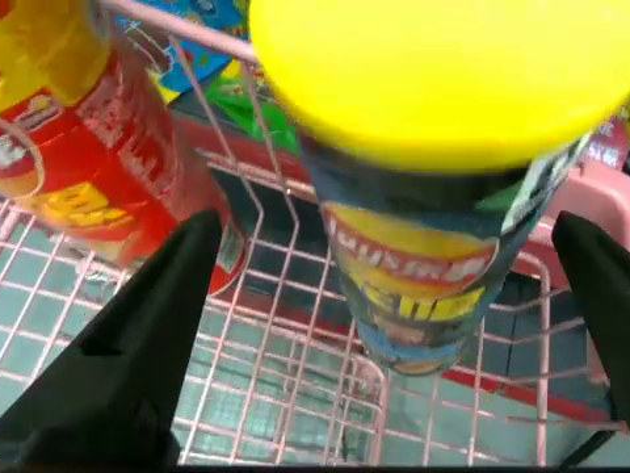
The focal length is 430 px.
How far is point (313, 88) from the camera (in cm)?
7.3
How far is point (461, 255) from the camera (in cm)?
9.7
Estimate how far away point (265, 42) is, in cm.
7.7
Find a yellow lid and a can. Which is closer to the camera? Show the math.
Yellow lid: pixel (444, 86), depth ≈ 6.9 cm
Can: pixel (57, 125), depth ≈ 13.2 cm
Depths: 6.9 < 13.2
Answer: yellow lid
